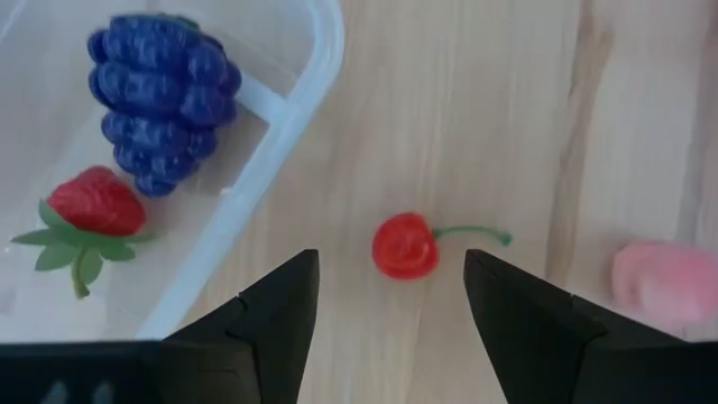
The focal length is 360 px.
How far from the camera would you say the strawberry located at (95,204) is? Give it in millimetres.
137
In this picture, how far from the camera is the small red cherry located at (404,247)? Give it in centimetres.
13.3
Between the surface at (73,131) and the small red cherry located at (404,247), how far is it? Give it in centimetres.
16.0
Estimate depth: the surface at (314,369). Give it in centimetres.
15.6
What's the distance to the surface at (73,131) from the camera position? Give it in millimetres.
166
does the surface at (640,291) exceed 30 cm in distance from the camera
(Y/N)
N
